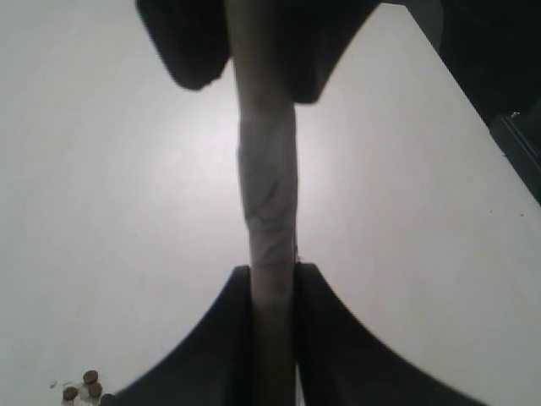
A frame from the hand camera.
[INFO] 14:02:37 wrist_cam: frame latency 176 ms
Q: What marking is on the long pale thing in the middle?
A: a darker grey smudge
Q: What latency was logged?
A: 176 ms
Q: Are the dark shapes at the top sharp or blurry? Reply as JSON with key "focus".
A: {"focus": "blurry"}
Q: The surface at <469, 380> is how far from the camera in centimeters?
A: 27.8
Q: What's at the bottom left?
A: small round brown pieces, like beans
